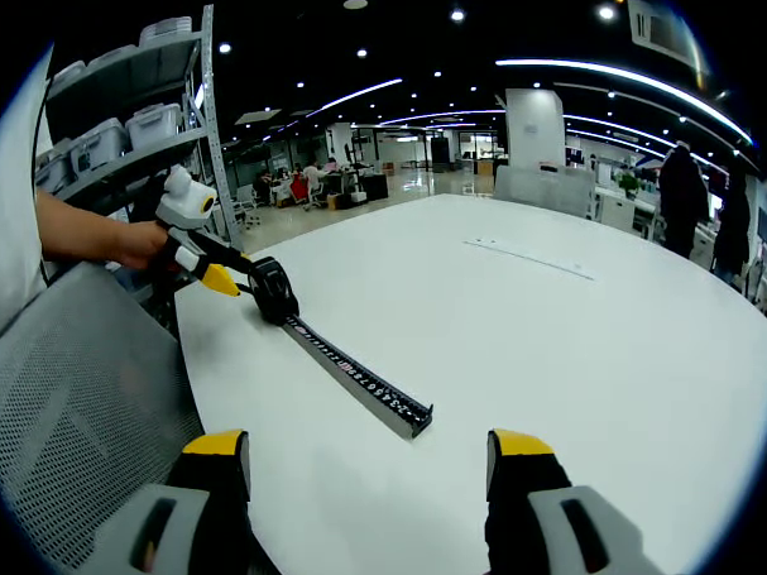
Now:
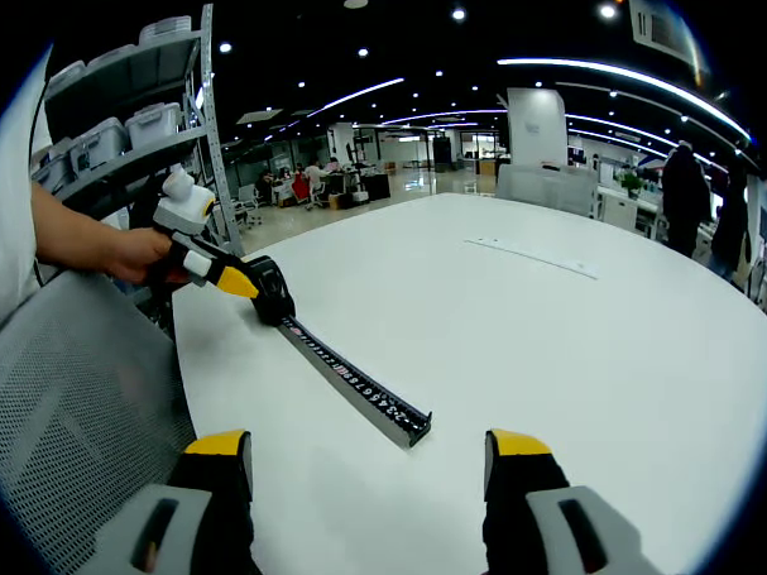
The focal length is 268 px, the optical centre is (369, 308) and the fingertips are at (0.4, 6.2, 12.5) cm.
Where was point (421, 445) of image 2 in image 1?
[423, 436]
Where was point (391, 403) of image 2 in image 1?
[394, 397]
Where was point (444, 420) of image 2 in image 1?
[445, 414]
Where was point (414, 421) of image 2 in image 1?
[416, 414]
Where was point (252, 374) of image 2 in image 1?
[257, 372]
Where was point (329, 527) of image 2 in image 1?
[329, 525]
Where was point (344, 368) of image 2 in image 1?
[348, 365]
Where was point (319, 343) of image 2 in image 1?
[323, 341]
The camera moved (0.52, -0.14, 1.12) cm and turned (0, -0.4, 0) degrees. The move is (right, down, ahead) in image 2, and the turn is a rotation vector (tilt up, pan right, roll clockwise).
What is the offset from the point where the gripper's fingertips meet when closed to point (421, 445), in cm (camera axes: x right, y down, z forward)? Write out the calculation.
Match in image 1: (423, 436)
Lens distortion: too large to triangulate
Depth by eye ~ 18.6 cm
Right of the camera ~ 4.0 cm
Down from the camera ~ 10.7 cm
From the fingertips = (right, down, depth) - fingertips = (4.0, 10.7, 18.6) - (0.4, 6.2, 12.5) = (3.6, 4.5, 6.1) cm
Between the fingers? no
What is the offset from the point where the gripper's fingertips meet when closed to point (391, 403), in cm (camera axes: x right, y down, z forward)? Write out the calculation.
Match in image 1: (394, 397)
Lens distortion: small
Without the rotation = (394, 397) rotated by (0, 0.4, 0) degrees = (396, 397)
Parallax in y = 397 - 403 = -6 px, too small to triangulate
Depth by eye ~ 20.9 cm
Right of the camera ~ 1.7 cm
Down from the camera ~ 7.8 cm
From the fingertips = (right, down, depth) - fingertips = (1.7, 7.8, 20.9) - (0.4, 6.2, 12.5) = (1.3, 1.6, 8.4) cm
Between the fingers? no
